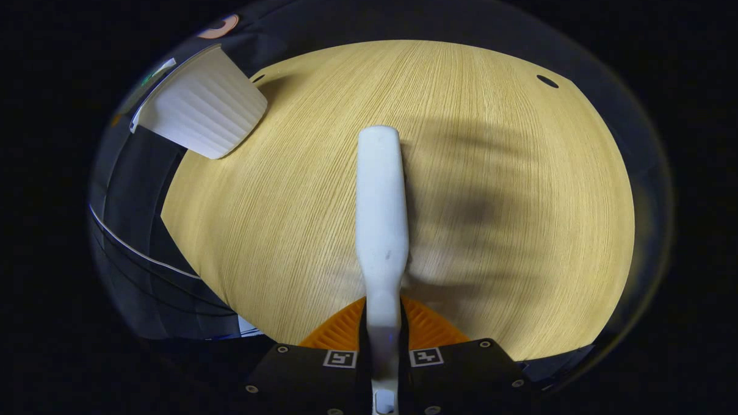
**Question:** Calculate the distance from the broom at x=382, y=211 to the spot at pixel x=308, y=292. [cm] Leave out the unit.
**Answer:** 12.2

**Question:** Calculate the distance from the wooden desktop at x=503, y=193 to the spot at pixel x=301, y=223. [cm] Leave out the unit.
**Answer:** 19.7

**Question:** Calculate the distance from the spot at pixel x=351, y=147 to the spot at pixel x=308, y=157. [cm] Leave out the unit.
**Answer:** 5.3

**Question:** Calculate the distance from the spot at pixel x=306, y=318 to the spot at pixel x=502, y=185. [cm] Leave out the unit.
**Answer:** 23.9

